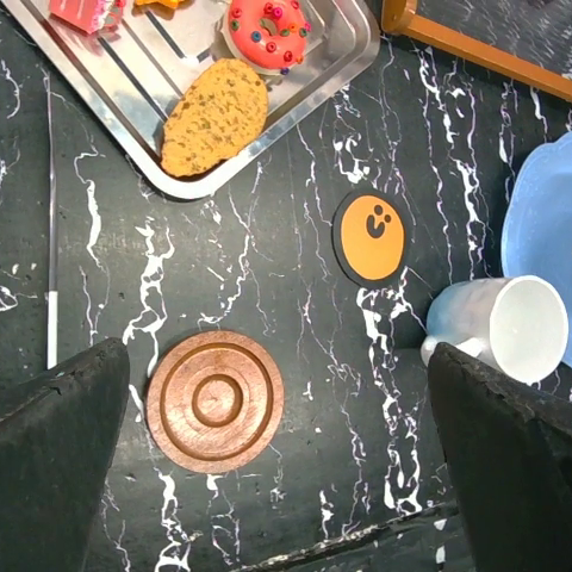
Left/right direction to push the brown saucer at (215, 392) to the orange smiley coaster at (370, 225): right.
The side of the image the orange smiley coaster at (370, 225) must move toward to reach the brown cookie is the left.
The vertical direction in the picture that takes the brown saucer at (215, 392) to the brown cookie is up.
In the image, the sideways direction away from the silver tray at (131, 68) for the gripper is right.
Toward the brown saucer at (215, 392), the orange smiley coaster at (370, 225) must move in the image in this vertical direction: down.
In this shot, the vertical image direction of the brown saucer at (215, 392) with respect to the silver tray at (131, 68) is down.
